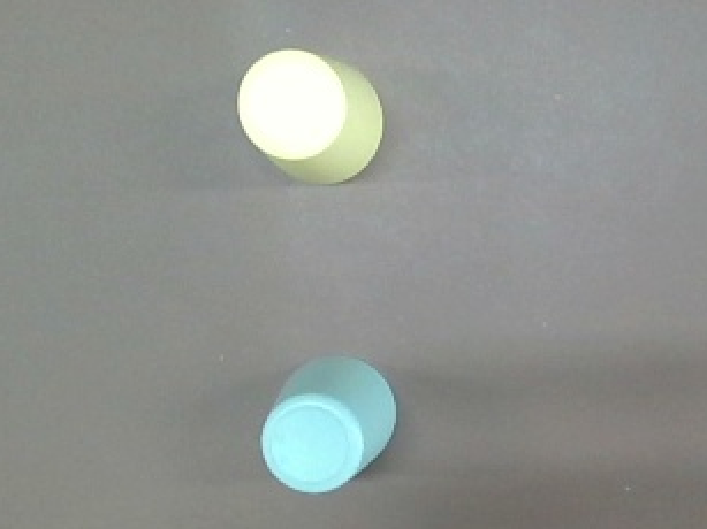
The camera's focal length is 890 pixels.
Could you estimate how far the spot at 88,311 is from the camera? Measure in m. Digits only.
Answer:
0.597
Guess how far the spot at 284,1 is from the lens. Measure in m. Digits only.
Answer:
0.566
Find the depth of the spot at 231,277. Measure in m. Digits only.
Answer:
0.581
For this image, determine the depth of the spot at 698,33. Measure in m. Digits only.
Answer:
0.524
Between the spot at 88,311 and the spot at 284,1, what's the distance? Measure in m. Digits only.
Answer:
0.230
